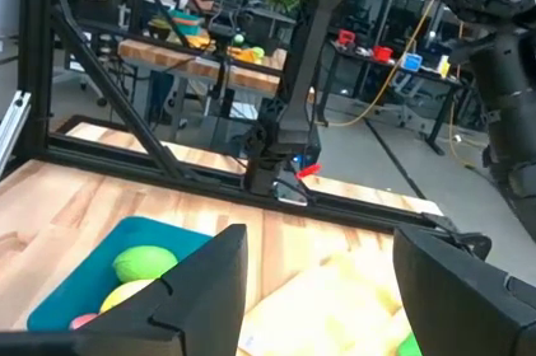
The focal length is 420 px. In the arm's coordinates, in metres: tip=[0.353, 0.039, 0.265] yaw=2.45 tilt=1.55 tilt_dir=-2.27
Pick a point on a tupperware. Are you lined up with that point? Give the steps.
Tupperware: pixel (78, 286)
Going straight down, the gripper lands: below the picture
Offset right in the picture ≈ -0.153 m
Offset up in the picture ≈ 0.211 m
Picture right, in the arm's axes = (cos(yaw), sin(yaw)) = (cos(2.45), sin(2.45)) = (-0.770, 0.638)
Picture up, in the arm's axes = (-sin(yaw), cos(yaw)) = (-0.638, -0.770)
Move = offset right * picture right + offset up * picture up = -0.153 * (-0.770, 0.638) + 0.211 * (-0.638, -0.770) = (-0.017, -0.260) m
New position = tip + move = (0.353, 0.039) + (-0.017, -0.260) = (0.336, -0.221) m
Length of the move = sqrt((-0.017)^2 + (-0.260)^2) = 0.261 m
Lined up (within 0.02 m)? 0.261 >= 0.02, so no
